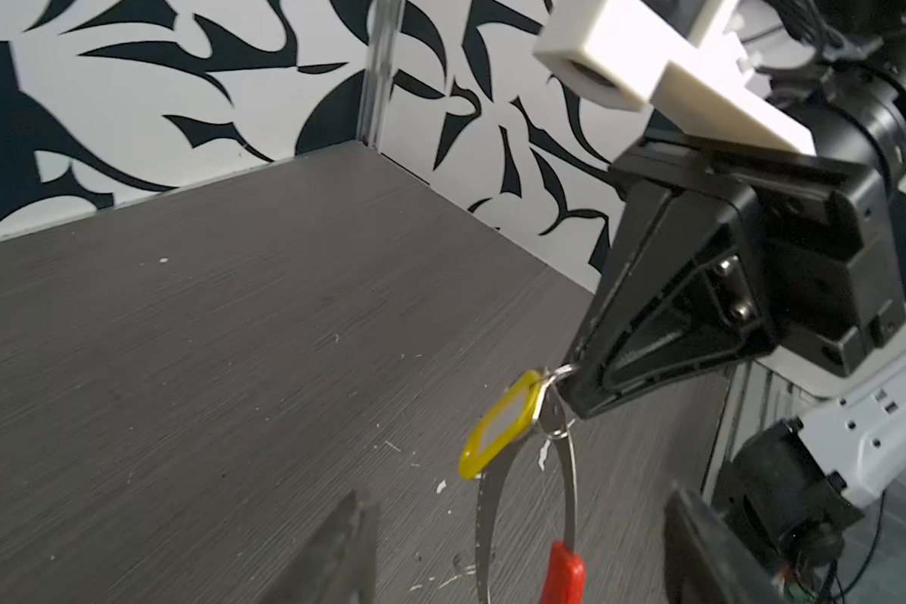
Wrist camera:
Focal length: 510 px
Report the distance the yellow-tagged key at (499, 426) lies ahead of the fingertips along the gripper's heading. Report lengths in centimeters. Digits only.
6.9
Which side of the fingers is the yellow-tagged key at (499, 426) on, and how far over (centimeters)? Digits only. Use signs: + is right.
-0.4
